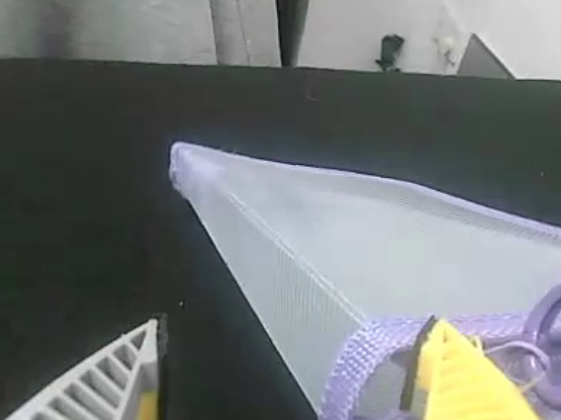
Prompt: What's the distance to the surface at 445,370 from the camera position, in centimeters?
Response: 11.2 cm

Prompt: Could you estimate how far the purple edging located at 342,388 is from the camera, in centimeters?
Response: 14.2 cm

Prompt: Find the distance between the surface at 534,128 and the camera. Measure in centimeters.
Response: 43.9 cm

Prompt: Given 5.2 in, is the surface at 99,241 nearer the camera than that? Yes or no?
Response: No

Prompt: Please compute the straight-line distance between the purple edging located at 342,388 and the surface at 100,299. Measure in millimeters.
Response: 167 mm

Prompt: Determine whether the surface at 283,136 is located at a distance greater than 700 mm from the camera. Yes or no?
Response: No

